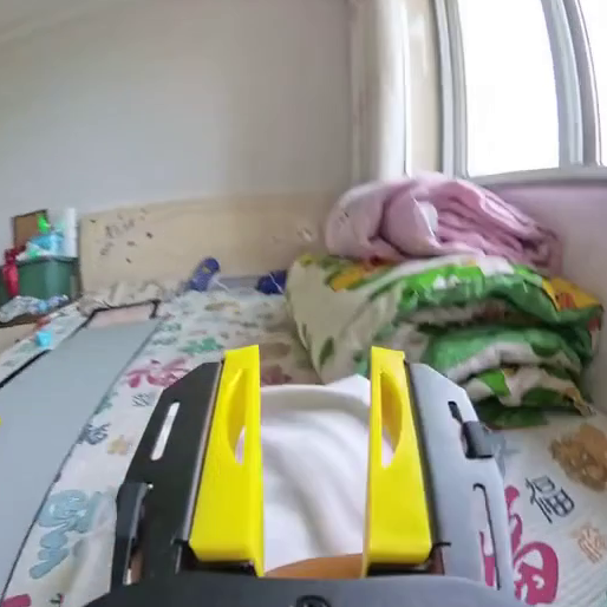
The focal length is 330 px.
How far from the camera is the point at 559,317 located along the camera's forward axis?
81.2 cm

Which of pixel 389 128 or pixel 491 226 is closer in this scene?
pixel 491 226

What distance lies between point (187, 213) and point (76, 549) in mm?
2799

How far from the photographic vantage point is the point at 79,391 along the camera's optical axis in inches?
38.08

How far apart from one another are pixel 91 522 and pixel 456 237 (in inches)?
43.91

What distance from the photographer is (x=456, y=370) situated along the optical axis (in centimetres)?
73.1

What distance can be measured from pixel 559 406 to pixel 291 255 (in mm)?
2394

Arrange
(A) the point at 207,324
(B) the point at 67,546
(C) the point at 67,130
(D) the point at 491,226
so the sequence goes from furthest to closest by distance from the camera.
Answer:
(C) the point at 67,130 → (A) the point at 207,324 → (D) the point at 491,226 → (B) the point at 67,546

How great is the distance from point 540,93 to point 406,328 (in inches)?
56.80

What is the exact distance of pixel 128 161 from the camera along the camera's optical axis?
269.2cm

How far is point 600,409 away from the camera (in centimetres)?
80.5

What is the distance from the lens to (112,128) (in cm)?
260.2

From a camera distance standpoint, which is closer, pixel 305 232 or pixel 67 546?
pixel 67 546

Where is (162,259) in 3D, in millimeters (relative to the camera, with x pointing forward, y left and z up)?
(2829, 1237, 415)

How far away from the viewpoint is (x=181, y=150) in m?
2.740

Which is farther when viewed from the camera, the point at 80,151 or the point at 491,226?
the point at 80,151

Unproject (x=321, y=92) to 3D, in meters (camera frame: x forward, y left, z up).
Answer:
(2.754, -0.147, 1.911)

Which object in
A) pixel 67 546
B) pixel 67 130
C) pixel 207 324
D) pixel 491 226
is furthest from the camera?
pixel 67 130

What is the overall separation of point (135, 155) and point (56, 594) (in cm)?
317.9

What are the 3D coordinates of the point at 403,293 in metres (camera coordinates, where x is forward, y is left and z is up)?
(0.736, -0.223, 0.026)

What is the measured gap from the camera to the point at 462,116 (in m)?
1.783

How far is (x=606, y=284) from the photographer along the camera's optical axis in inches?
31.98

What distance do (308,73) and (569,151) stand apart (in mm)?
2382
